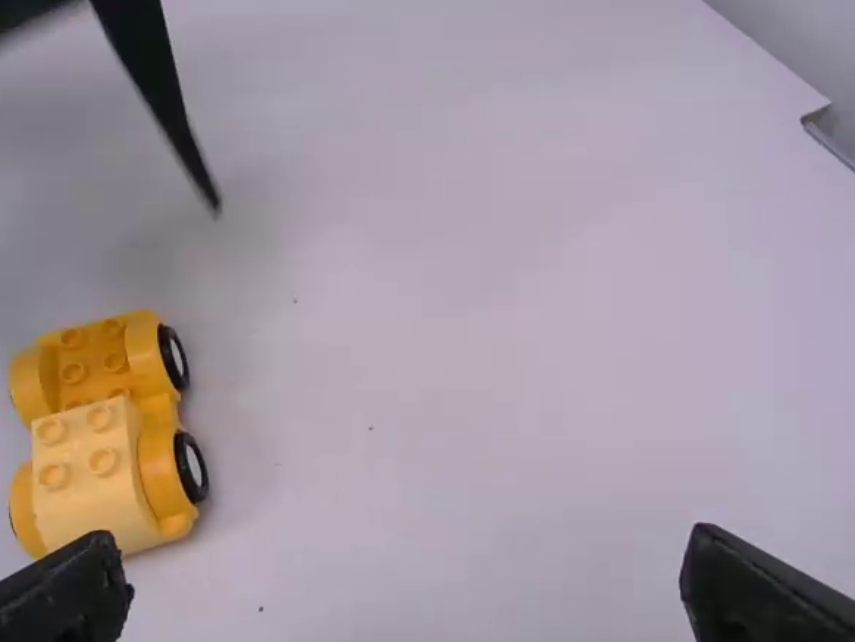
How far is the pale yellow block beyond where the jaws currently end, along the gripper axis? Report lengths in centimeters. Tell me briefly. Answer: Looks like 8.2 centimetres.
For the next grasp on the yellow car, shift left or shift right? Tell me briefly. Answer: Easy: left.
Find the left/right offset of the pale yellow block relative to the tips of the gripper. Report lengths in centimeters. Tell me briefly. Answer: Approximately 10.5 centimetres to the left.
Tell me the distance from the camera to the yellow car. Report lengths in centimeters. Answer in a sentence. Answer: That's 18.8 centimetres.
